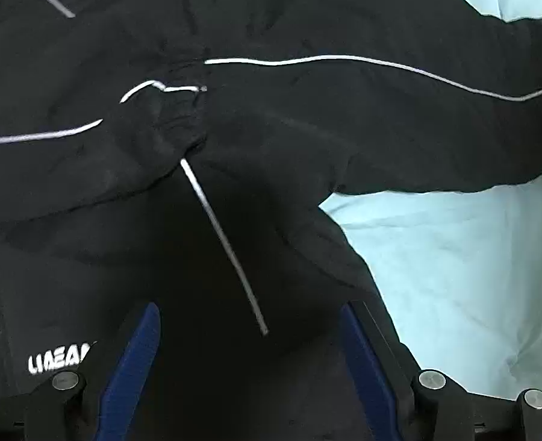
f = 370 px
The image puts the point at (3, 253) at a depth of 7.6 inches.
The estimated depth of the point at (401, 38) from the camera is 10.3 inches.
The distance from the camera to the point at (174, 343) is 7.9 inches.
